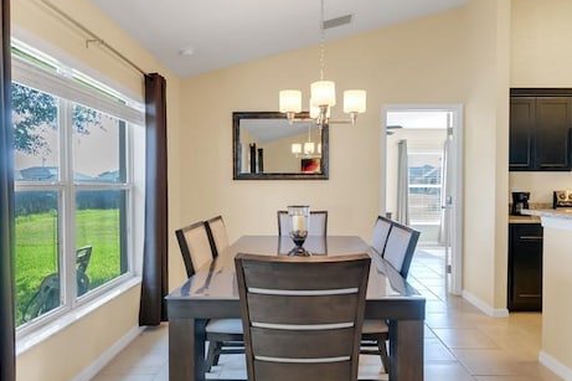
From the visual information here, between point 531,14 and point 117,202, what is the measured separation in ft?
15.4

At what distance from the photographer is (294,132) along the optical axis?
191 inches

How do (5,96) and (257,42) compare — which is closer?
(5,96)

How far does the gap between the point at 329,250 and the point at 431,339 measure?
132cm

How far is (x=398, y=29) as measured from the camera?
478 cm

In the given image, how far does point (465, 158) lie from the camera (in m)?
4.66

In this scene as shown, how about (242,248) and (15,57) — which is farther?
(242,248)

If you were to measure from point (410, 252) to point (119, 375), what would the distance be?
2.11 metres

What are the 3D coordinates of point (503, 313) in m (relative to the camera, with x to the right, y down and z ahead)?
(2.13, 1.20, 3.94)

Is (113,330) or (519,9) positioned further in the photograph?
(519,9)

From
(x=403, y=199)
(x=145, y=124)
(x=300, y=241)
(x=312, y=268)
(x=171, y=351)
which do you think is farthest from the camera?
(x=403, y=199)

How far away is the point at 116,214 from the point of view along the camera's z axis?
140 inches

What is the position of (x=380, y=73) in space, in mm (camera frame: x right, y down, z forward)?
(1111, -1368, 4794)

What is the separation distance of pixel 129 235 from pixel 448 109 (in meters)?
3.71

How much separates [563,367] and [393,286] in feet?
5.57

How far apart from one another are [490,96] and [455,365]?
259 cm

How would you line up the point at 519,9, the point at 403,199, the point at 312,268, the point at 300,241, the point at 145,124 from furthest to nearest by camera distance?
the point at 403,199, the point at 519,9, the point at 145,124, the point at 300,241, the point at 312,268

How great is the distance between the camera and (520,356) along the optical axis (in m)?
3.05

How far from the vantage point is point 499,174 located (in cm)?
391

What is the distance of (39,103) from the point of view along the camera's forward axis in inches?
96.2

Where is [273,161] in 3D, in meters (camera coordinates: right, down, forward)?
(-0.14, -0.34, 4.90)

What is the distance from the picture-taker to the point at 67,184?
2.70 m

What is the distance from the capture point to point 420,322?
1.76m
